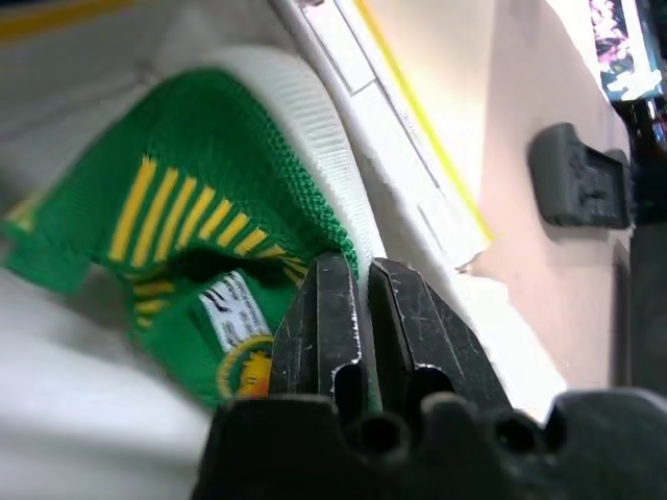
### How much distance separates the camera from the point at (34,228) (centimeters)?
10.7 cm

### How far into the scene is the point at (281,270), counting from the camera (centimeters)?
11.8 cm

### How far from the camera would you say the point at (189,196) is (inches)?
4.2 in

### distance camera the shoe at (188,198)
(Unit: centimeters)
10.8 cm

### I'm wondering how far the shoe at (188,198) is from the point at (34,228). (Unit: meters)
0.041 m

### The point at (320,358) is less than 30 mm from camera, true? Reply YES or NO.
NO

